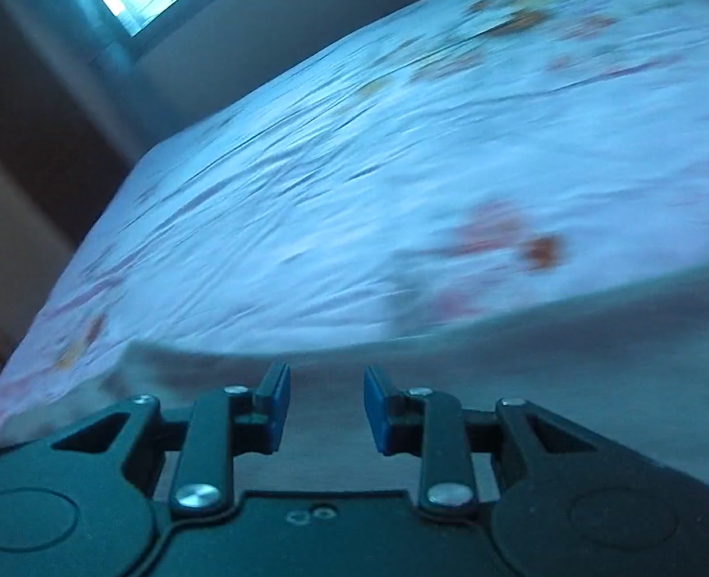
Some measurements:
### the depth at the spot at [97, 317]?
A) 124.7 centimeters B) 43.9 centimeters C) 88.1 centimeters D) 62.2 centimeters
D

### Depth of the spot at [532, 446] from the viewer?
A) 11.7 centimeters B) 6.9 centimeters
B

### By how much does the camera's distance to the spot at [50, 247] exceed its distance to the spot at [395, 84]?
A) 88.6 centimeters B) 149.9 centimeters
B

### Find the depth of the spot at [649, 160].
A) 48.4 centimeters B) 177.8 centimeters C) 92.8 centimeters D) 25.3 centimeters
D

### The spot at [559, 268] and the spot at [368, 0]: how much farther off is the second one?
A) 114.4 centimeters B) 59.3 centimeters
A

